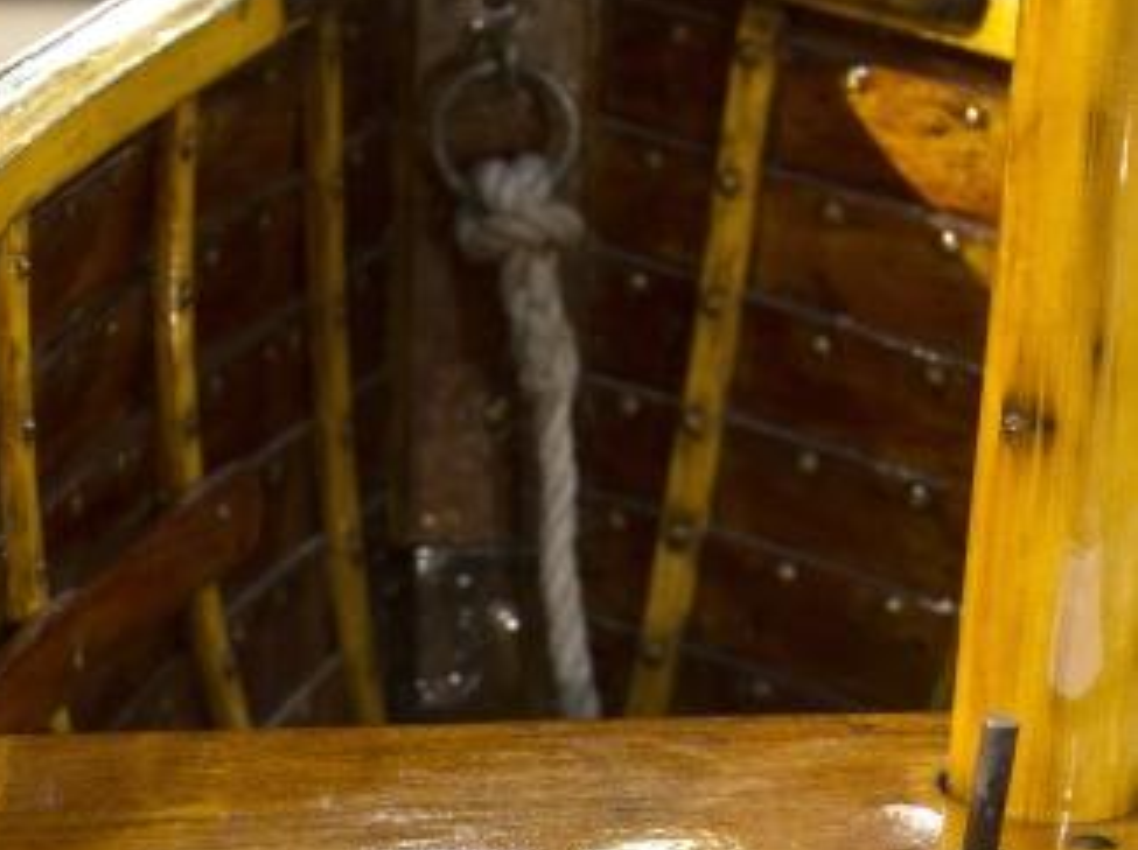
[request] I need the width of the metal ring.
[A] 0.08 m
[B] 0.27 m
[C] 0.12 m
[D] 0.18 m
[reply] [A] 0.08 m
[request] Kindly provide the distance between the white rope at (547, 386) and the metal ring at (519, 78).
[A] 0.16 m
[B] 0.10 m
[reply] [A] 0.16 m
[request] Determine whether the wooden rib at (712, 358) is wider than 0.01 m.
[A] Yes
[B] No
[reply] [A] Yes
